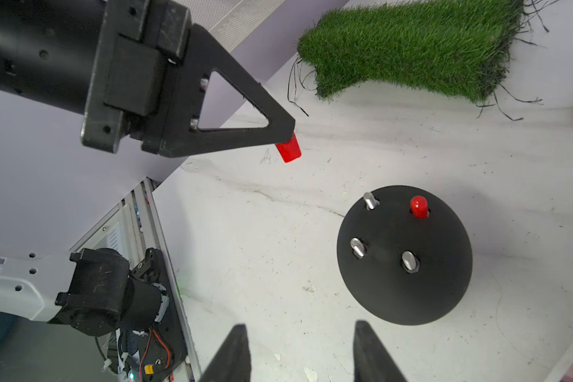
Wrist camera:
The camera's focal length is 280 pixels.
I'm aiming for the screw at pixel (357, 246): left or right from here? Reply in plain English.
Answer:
To grasp the screw at pixel (357, 246), the jaws have to slide right.
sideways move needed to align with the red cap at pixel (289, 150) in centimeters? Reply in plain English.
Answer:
Taken left-right from the claw, the red cap at pixel (289, 150) is located 0.7 centimetres left.
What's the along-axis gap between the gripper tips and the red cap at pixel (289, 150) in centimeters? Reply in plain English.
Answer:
The forward offset of the red cap at pixel (289, 150) from the gripper's fingertips along the gripper's pointing direction is 11.7 centimetres.
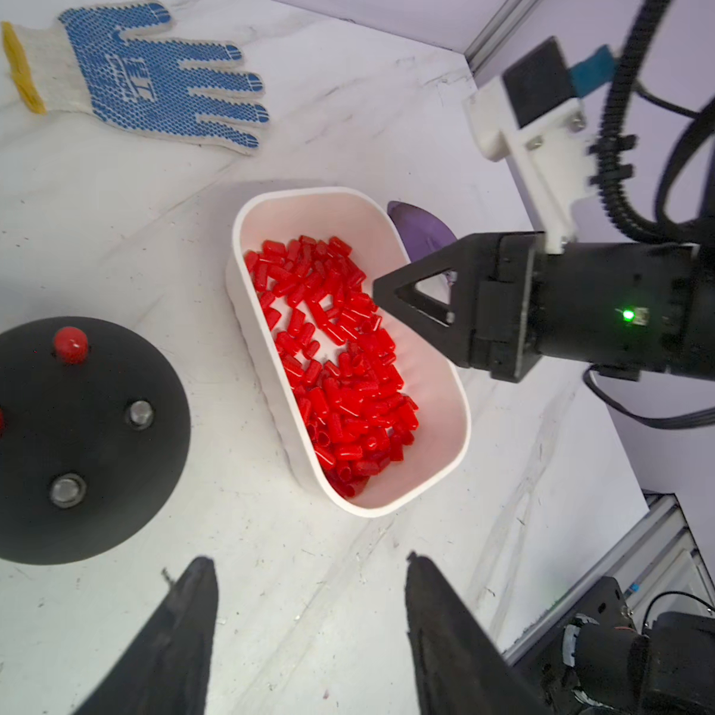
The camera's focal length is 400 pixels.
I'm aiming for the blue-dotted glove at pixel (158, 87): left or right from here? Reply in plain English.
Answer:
To grasp the blue-dotted glove at pixel (158, 87), the jaws have to slide left.
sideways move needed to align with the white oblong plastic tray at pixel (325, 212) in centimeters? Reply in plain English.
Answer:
Taken left-right from the claw, the white oblong plastic tray at pixel (325, 212) is located 0.7 centimetres right.
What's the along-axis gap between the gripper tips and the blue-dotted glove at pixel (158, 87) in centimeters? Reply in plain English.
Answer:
The forward offset of the blue-dotted glove at pixel (158, 87) from the gripper's fingertips along the gripper's pointing direction is 37.1 centimetres.
